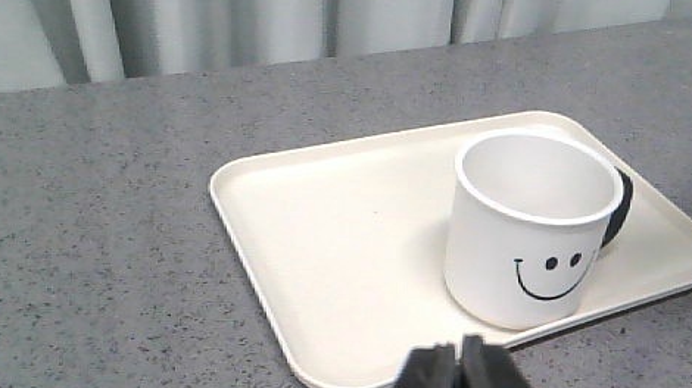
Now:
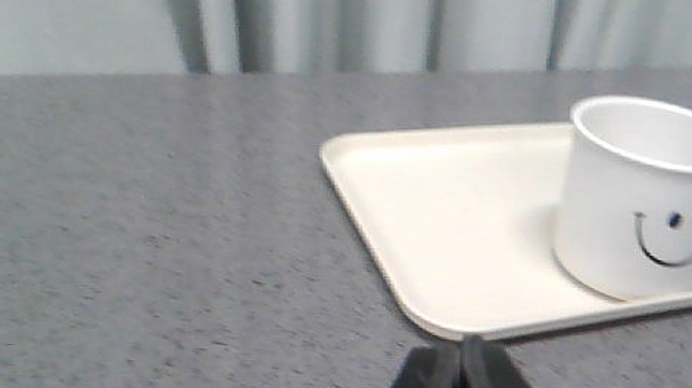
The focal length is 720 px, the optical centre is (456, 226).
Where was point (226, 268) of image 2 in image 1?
[113, 334]
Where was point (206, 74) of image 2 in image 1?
[86, 84]
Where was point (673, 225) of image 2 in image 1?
[551, 267]
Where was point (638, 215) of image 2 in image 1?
[518, 261]
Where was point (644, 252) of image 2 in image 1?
[525, 291]
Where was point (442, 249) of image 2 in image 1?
[334, 285]
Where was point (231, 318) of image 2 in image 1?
out of view
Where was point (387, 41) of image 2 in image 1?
[279, 31]
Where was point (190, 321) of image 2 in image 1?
out of view
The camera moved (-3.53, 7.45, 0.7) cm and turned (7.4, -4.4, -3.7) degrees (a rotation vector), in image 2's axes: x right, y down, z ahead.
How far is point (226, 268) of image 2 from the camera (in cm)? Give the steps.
Same point in image 1: (113, 334)
Lens distortion: small
With the camera's turn undone = (113, 334) rotated by (-7.4, 4.4, 3.7) degrees = (162, 405)
Disparity in y = 405 - 268 = 137 px
Pixels from centre = 405 - 226 = 179 px
Depth = (focal length · move down - pixels from centre · move ahead) / disparity = (720 · 7.45 - 179 · 0.7) / 137 = (5364 - 125.3) / 137 = 5238.7 / 137 = 38.2 cm
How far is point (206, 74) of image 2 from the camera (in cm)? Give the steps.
Same point in image 1: (86, 84)
Lens distortion: small
With the camera's turn undone = (86, 84) rotated by (-7.4, 4.4, 3.7) degrees = (166, 161)
Disparity in y = 161 - 74 = 87 px
Pixels from centre = 161 - 226 = -65 px
Depth = (focal length · move down - pixels from centre · move ahead) / disparity = (720 · 7.45 - (-65) · 0.7) / 87 = (5364 - (-45.5)) / 87 = 5409.5 / 87 = 62.2 cm
